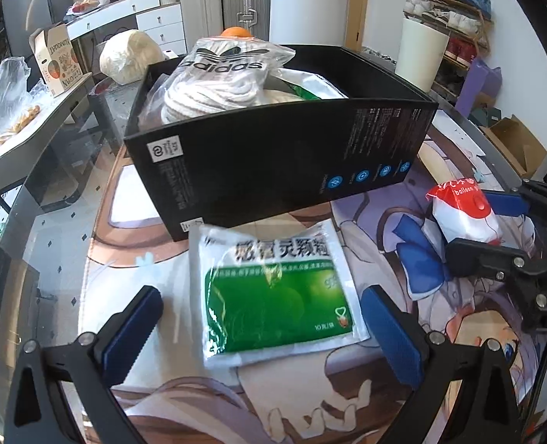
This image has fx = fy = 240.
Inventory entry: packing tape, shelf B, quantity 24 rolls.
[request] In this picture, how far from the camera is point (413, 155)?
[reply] 14.7 cm.
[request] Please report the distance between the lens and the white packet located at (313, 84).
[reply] 14.0 cm.
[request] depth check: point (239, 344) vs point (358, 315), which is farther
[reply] Point (358, 315).
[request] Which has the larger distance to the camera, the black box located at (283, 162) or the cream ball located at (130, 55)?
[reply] The cream ball.
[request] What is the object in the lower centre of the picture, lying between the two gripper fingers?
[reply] A green and white packet
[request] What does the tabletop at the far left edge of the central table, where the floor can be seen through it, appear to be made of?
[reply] Clear glass
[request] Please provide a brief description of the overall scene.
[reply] A robotic gripper is positioned over a table with a colourful illustrated surface, on which several items have been placed. The surrounding room appears to be a cluttered workspace, with drawers, shelving and assorted containers in the background.
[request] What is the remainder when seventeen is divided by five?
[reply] The remainder is two.
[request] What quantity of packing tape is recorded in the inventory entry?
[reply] 24 rolls
